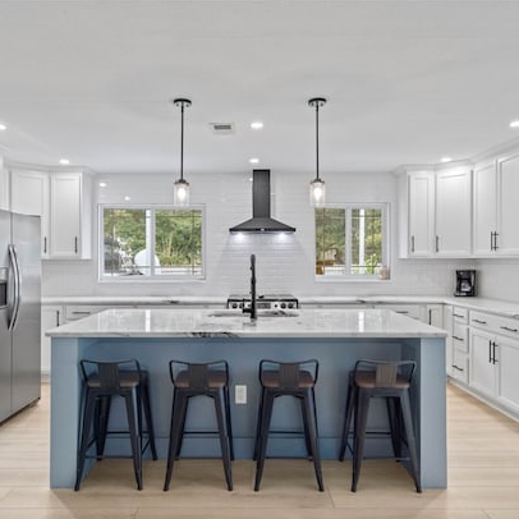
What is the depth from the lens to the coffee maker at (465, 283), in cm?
574.0
